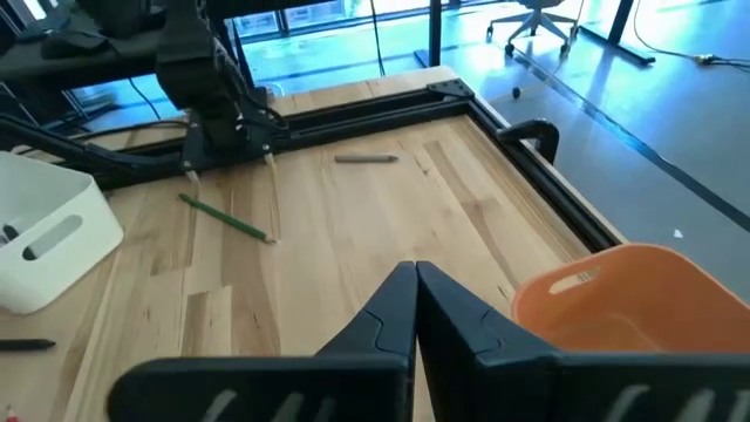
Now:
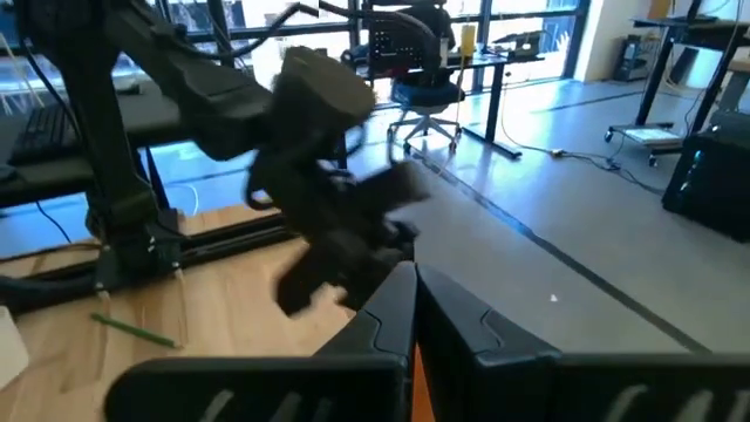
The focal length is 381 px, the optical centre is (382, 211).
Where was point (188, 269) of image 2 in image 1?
[281, 153]
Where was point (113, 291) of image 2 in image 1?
[202, 172]
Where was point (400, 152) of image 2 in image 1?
[500, 55]
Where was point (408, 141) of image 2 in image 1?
[511, 41]
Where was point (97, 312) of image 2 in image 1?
[186, 193]
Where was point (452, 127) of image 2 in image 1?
[568, 25]
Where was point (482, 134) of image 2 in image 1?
[604, 34]
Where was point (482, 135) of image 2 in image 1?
[604, 36]
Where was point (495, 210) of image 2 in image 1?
[611, 126]
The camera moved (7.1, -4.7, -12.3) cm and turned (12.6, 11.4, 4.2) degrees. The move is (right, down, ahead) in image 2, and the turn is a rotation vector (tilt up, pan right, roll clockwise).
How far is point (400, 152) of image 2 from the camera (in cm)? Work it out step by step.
In image 1: (500, 55)
Lens distortion: small
Corrected for the turn = (500, 55) rotated by (-12.6, -11.4, -4.2) degrees = (408, 145)
Shift in x = 408 − 400 = 8 px, too small to triangulate
Depth by eye ≈ 321.7 cm
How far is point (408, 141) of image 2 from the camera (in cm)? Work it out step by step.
In image 1: (511, 41)
Lens distortion: small
Corrected for the turn = (511, 41) rotated by (-12.6, -11.4, -4.2) degrees = (416, 133)
Shift in x = 416 − 408 = 8 px, too small to triangulate
Depth by eye ≈ 342.2 cm
